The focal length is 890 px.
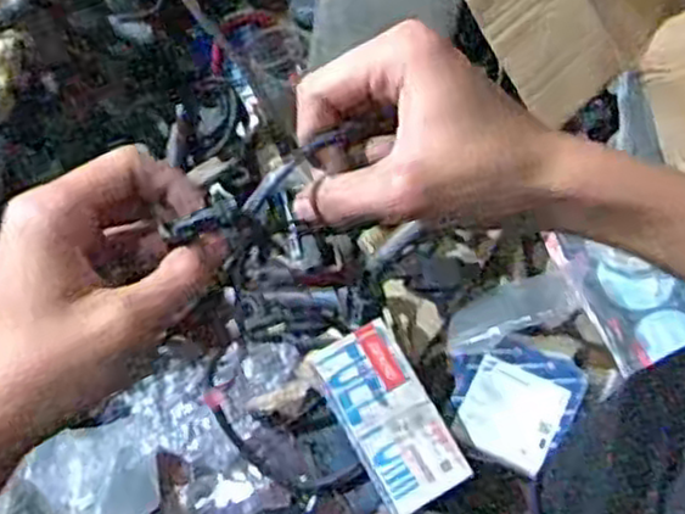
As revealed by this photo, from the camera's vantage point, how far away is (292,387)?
848 mm

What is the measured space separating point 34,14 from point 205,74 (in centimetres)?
16.5

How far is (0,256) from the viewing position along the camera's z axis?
0.333 metres

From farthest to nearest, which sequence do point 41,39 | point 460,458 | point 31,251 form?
point 41,39, point 460,458, point 31,251

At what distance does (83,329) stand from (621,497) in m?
0.396

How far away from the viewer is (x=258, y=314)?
0.861 m

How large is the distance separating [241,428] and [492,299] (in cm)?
26.7

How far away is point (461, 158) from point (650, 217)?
84 millimetres

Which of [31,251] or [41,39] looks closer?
[31,251]

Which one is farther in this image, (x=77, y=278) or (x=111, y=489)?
(x=111, y=489)

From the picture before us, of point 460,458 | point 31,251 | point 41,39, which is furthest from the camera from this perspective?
point 41,39

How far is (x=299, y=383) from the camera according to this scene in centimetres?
84.4

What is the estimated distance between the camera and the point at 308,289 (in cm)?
85.0

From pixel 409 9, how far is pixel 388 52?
1.499 feet

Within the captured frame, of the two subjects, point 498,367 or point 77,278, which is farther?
point 498,367

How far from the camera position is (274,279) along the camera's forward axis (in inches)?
33.74

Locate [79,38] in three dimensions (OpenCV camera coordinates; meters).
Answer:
(-0.248, -0.206, 0.852)

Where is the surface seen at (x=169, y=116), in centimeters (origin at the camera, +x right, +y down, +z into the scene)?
(-17.3, -14.1, 89.9)

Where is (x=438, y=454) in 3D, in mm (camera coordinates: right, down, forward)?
(80, 165, 738)

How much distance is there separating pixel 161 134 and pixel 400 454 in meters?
0.401

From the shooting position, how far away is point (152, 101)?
2.922 feet

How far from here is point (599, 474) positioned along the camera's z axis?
1.916 feet

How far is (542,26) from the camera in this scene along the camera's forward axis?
73.3 centimetres
